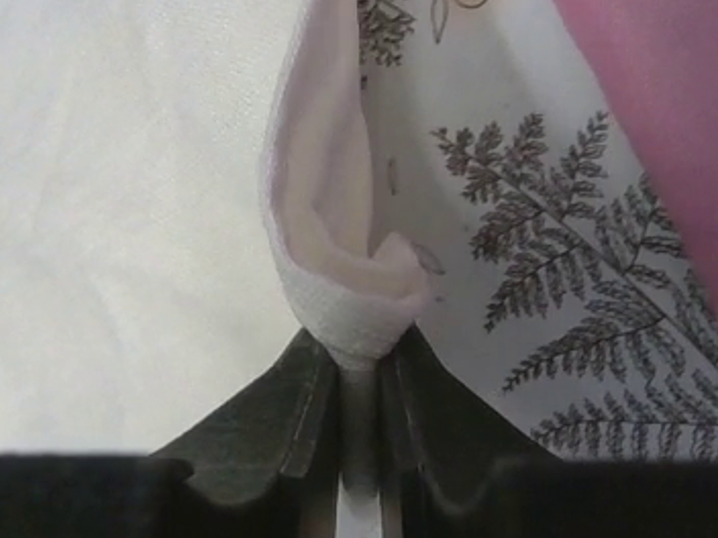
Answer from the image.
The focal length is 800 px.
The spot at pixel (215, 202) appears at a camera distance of 19.1cm.
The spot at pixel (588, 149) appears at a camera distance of 14.1cm.
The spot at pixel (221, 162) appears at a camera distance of 18.7cm.
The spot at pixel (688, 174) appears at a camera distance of 12.3cm.
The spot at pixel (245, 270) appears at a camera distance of 19.0cm.
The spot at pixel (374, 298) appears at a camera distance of 11.8cm.
